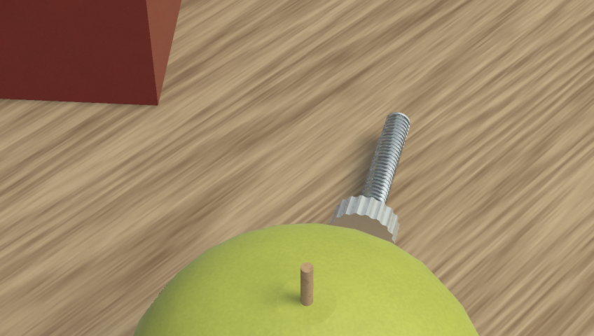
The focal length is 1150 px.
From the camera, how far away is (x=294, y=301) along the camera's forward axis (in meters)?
0.22

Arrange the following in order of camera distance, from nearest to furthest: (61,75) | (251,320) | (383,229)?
(251,320)
(383,229)
(61,75)

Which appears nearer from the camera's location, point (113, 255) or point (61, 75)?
point (113, 255)

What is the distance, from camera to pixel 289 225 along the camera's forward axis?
25.3cm

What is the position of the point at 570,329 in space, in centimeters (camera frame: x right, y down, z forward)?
(7.5, 4.4, 31.2)

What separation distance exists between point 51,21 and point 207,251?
0.13 metres

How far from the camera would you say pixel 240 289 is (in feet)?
0.75

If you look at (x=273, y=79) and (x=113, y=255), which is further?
(x=273, y=79)

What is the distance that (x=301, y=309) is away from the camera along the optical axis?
222 millimetres

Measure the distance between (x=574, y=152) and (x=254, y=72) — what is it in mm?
109

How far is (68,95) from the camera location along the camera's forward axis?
14.76 inches

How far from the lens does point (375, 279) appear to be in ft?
0.76

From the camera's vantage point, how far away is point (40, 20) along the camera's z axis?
0.35 metres

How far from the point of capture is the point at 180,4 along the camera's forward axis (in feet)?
1.35

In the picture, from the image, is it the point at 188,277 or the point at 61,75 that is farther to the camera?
the point at 61,75

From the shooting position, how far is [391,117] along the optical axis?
354 mm

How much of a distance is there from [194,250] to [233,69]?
81mm

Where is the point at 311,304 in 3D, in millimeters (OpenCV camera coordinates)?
(3, 27, 223)

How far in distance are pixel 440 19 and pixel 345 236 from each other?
18.4 centimetres

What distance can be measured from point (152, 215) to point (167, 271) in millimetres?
23

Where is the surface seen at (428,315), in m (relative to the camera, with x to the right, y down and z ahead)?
(0.026, 0.030, 0.229)

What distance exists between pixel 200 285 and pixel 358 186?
0.12 metres

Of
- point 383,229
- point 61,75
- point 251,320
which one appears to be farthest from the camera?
point 61,75
